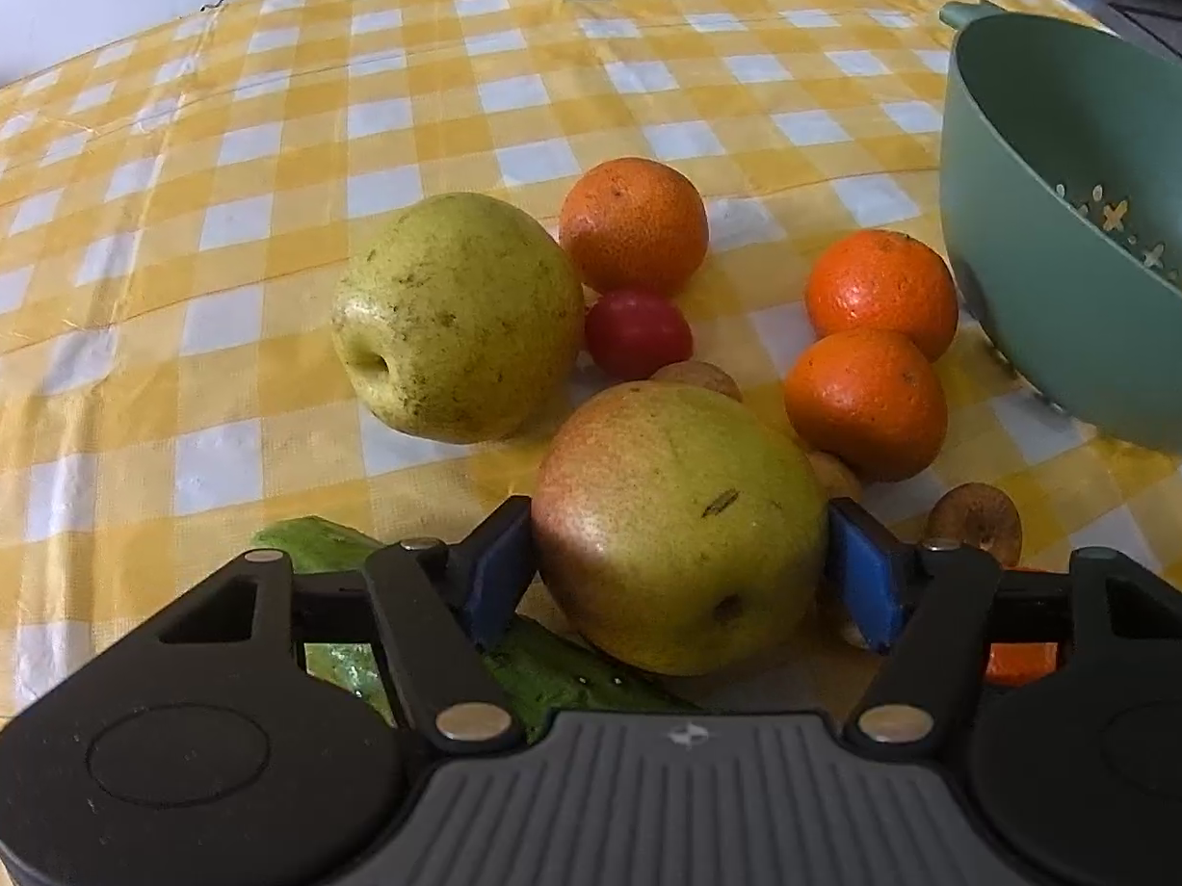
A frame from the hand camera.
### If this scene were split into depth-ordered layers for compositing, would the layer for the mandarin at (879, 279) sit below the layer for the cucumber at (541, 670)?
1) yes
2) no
1)

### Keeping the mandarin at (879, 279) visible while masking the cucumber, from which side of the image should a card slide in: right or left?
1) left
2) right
1)

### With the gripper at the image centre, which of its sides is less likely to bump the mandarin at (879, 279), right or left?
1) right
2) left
2)

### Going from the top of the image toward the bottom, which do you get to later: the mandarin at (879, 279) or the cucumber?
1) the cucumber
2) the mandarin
1)

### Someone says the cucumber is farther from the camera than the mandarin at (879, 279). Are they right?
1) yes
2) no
2)

